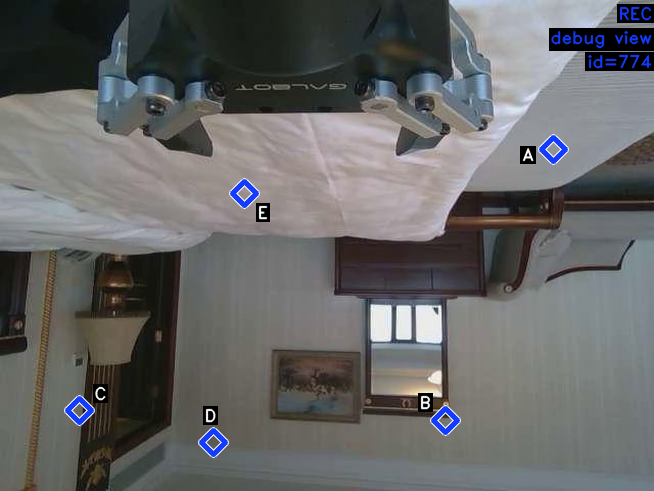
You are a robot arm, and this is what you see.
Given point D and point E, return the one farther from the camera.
Point D is further.
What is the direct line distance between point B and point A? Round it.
approx 2.9 m
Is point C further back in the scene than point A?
Yes
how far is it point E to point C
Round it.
Looks like 2.4 m.
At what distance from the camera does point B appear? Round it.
About 3.4 m from the camera.
